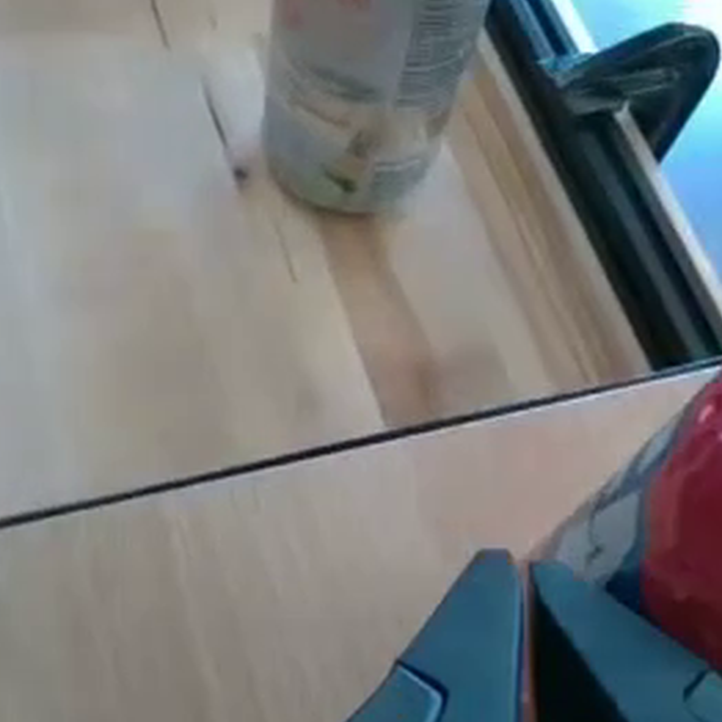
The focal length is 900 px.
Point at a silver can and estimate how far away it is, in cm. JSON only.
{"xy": [381, 1], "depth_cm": 22.3}
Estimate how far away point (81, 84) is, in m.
0.275
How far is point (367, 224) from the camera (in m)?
0.284
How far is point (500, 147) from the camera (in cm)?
31.6
